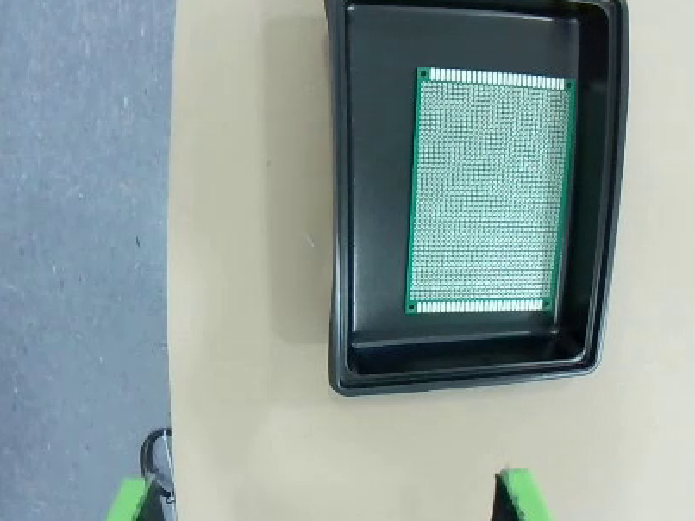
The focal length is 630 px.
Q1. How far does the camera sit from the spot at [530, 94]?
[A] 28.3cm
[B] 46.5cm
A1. A

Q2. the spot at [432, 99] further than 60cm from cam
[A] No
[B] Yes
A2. A

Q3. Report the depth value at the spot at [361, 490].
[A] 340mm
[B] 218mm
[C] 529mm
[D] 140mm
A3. A

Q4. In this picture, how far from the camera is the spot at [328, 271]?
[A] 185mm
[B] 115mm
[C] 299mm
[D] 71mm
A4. C

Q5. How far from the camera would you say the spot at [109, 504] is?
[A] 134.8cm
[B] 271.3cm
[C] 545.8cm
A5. A

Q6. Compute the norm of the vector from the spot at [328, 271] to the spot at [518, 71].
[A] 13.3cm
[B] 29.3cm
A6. A

